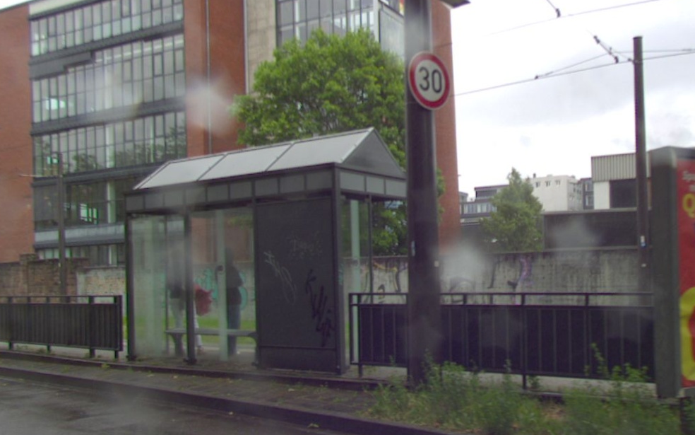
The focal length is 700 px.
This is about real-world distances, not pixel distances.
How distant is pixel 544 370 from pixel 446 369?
119cm

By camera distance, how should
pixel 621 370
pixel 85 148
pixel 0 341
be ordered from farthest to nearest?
1. pixel 85 148
2. pixel 0 341
3. pixel 621 370

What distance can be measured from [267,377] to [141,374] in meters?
2.56

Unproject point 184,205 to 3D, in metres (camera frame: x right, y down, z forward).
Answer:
(-2.30, -0.15, 10.42)

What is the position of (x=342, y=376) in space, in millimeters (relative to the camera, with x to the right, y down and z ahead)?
(-59, 1885, 8527)

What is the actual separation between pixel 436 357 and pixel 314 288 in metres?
2.31

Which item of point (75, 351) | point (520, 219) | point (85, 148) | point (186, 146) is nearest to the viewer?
point (75, 351)

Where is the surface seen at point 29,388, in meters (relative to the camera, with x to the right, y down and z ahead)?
(-4.87, 2.58, 11.29)

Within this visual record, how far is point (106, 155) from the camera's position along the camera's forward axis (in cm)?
4134

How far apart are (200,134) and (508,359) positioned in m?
32.1

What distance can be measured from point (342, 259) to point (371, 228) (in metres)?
0.75

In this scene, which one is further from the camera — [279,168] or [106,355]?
[106,355]

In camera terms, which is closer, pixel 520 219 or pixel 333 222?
pixel 333 222

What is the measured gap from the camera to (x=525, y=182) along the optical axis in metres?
53.3

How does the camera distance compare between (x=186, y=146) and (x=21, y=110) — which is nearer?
(x=186, y=146)

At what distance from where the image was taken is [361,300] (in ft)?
29.9

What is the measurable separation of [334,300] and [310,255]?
0.66 m

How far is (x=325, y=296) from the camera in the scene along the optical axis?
28.8 feet

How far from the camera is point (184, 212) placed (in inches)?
412

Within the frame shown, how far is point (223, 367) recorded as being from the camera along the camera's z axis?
10.1m

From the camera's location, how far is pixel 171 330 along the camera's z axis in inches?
442

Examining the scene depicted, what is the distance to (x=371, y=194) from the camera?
9.42m

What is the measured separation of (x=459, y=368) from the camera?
6589 mm
